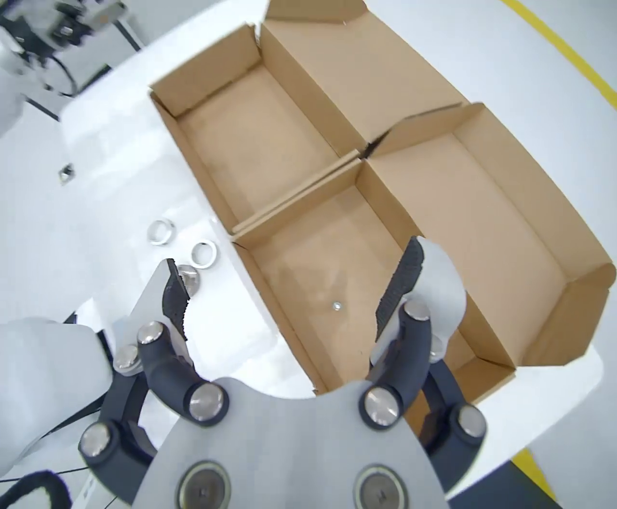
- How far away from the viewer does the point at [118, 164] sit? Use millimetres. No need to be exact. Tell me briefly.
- The distance between the lens and the point at [118, 164] is 453 mm.
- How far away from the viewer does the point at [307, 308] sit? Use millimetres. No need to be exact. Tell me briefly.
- The distance between the lens and the point at [307, 308] is 349 mm.
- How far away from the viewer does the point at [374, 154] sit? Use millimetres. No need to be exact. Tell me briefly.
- The distance between the lens and the point at [374, 154] is 309 mm.
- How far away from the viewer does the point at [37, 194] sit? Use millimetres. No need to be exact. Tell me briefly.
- The distance between the lens and the point at [37, 194] is 1486 mm.
